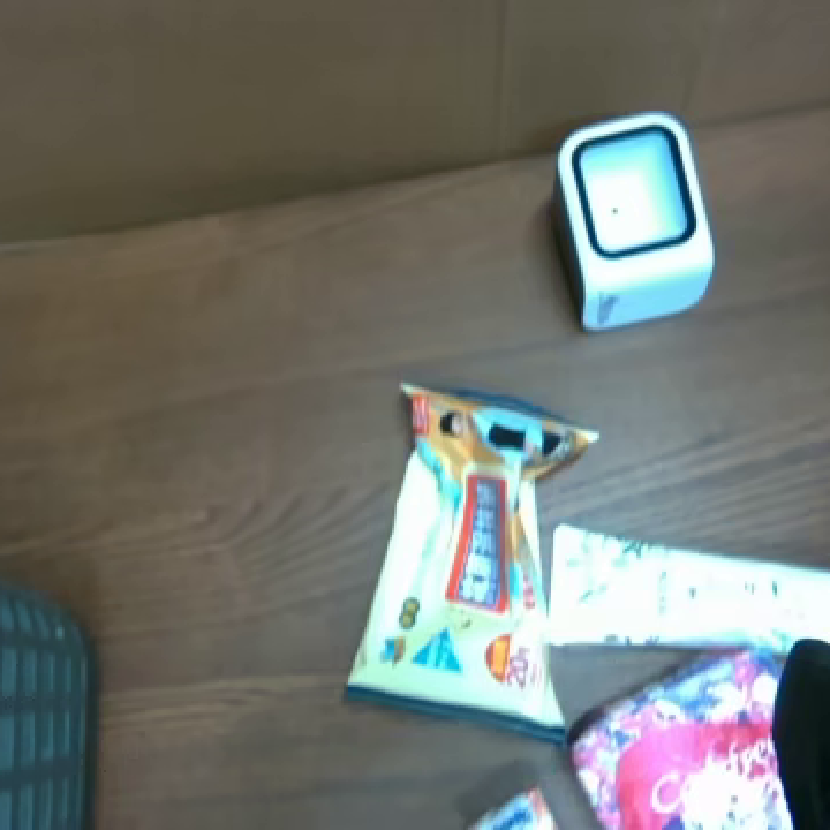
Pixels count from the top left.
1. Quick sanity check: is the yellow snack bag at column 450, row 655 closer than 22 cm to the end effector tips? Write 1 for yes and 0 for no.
0
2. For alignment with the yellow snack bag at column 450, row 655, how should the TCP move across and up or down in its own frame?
right 5.0 cm, down 26.6 cm
